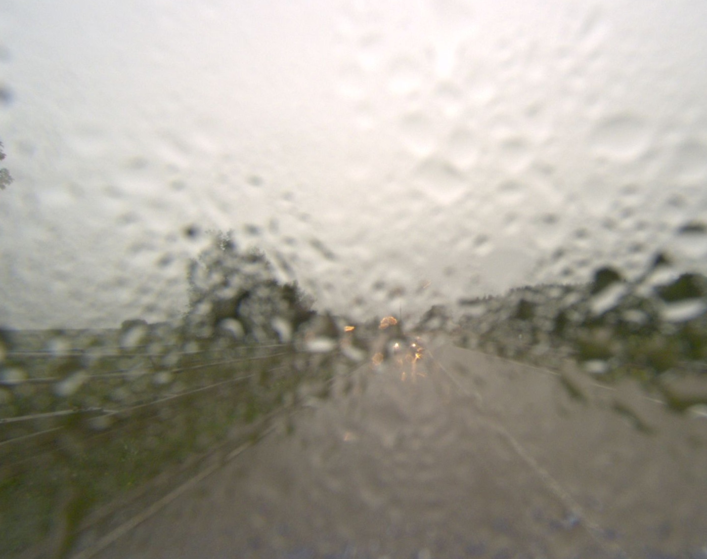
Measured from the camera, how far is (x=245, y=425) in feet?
26.5

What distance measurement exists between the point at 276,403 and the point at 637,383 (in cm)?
994

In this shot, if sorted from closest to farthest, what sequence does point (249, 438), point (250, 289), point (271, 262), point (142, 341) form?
point (249, 438)
point (142, 341)
point (250, 289)
point (271, 262)

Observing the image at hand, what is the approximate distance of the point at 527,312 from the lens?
4449 cm

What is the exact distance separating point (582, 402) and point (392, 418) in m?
4.37

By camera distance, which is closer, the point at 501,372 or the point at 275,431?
the point at 275,431

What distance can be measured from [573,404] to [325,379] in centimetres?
789

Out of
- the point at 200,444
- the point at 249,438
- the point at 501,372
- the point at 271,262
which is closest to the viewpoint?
the point at 200,444

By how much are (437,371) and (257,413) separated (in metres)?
11.5

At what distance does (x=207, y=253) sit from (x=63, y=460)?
2285 centimetres

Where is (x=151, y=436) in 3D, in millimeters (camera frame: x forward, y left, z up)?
(5957, 2496, -1992)

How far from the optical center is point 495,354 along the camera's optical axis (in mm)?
29168

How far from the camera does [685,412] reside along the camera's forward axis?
7.88 meters

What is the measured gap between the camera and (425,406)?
999 centimetres

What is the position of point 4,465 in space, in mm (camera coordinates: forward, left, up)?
(3945, 2783, -1516)

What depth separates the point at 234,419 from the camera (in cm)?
861

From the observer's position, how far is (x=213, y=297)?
24867mm

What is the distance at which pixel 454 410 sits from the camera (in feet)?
30.6

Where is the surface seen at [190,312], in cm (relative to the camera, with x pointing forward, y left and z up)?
(2667, 879, -194)

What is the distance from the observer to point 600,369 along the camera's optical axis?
46.1ft

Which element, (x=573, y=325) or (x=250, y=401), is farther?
(x=573, y=325)

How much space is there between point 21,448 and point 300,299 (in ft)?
108

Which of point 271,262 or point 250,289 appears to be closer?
point 250,289
